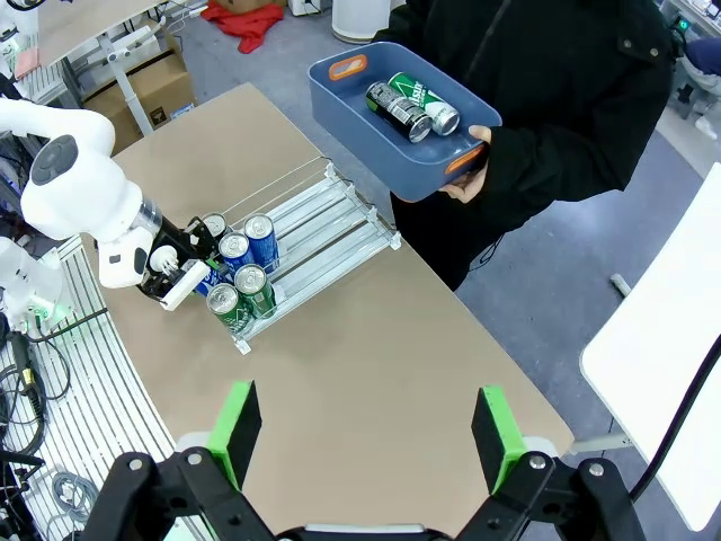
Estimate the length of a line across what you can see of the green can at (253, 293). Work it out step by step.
True span ≈ 5.0 cm
Opposite edges: (244, 298), (271, 284)
Apparent span = sqrt((271 - 244)^2 + (298 - 284)^2) = 30 px
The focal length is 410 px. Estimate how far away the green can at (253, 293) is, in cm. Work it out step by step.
Depth = focal length * true span / apparent span = 410 * 5.0 / 30 = 68.3 cm
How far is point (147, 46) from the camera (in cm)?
188.3
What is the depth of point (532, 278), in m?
1.82
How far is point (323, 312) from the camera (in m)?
0.76
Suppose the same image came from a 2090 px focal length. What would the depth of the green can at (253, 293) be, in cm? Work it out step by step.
Depth = focal length * true span / apparent span = 2090 * 5.0 / 30 = 348.3 cm
